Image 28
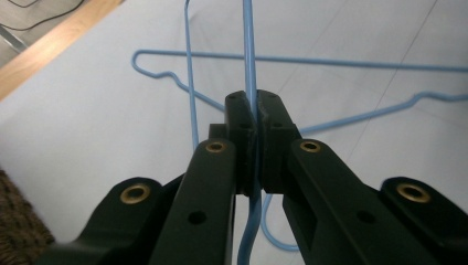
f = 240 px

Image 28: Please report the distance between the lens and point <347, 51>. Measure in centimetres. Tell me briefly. Roughly 27.1 cm from the viewpoint.
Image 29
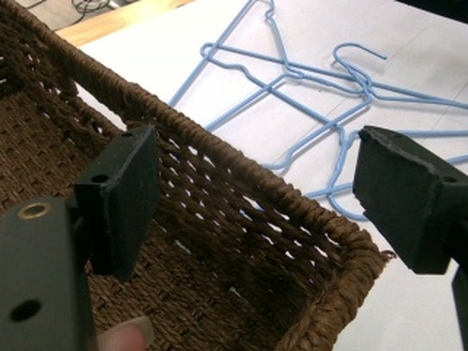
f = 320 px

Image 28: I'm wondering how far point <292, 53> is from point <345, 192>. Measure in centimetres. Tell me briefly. About 24.9 cm.
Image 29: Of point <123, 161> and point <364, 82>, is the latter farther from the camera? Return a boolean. True
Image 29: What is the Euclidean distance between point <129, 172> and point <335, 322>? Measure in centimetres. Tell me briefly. Roughly 7.4 cm in a straight line.
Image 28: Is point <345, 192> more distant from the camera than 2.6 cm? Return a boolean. True
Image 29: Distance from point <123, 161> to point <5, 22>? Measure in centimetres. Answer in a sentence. They're about 26.0 cm apart.
